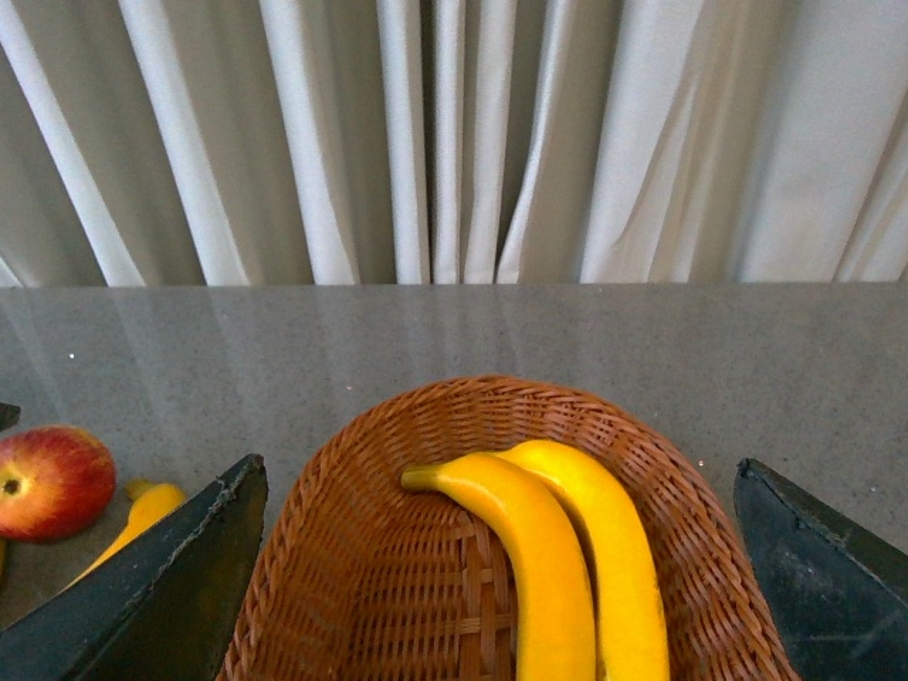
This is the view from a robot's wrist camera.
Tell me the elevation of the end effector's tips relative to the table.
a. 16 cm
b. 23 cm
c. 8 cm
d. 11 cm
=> b
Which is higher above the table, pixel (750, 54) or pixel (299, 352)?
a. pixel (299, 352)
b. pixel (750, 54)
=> b
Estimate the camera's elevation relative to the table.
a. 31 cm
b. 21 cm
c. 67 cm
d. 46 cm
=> a
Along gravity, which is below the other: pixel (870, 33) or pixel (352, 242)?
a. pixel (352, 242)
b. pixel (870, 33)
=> a
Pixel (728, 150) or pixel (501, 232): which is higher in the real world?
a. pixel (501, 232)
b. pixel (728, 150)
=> b
